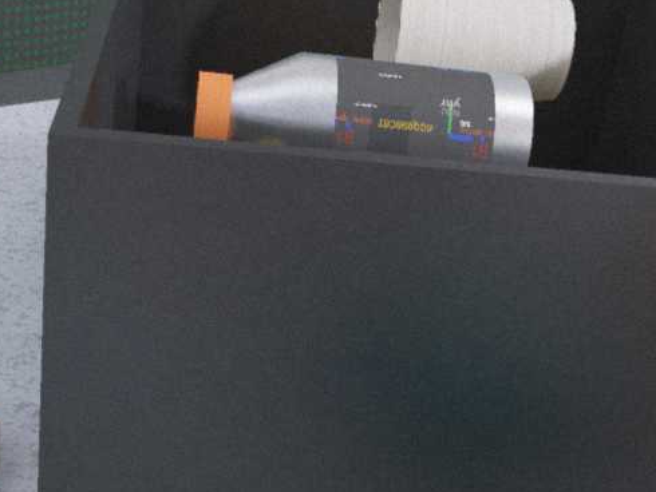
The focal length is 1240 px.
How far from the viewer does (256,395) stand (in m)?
0.375

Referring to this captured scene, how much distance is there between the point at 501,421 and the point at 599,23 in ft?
1.368

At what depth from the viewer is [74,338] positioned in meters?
0.362

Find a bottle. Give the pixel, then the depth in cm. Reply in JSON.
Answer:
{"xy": [371, 108], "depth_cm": 47.9}

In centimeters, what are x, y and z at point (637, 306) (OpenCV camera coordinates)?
(9.3, 1.8, 37.2)

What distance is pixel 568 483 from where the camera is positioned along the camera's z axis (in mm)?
398

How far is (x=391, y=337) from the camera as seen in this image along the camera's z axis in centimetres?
37.0

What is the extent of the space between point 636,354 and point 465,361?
53 millimetres

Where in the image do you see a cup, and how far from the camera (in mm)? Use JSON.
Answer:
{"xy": [474, 24], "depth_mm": 624}

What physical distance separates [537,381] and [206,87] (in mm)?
185

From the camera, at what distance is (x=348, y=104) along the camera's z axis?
1.569 ft

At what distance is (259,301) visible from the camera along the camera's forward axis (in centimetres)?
36.1

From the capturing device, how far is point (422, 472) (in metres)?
0.391

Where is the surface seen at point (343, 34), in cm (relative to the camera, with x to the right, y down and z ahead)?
(0.9, -12.5, 73.2)

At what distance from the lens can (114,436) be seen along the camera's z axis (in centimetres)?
37.7
